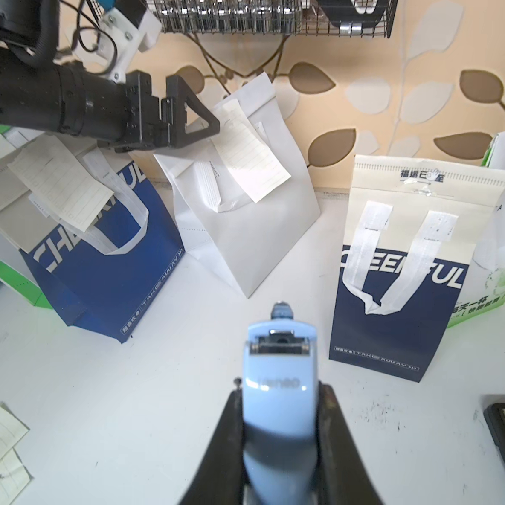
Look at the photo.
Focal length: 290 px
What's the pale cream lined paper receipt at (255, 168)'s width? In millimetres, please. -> approximately 68 millimetres
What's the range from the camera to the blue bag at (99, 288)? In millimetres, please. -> approximately 399 millimetres
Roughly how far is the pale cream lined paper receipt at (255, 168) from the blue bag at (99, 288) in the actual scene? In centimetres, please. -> approximately 27.8 centimetres
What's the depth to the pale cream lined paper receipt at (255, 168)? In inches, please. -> approximately 17.6 inches
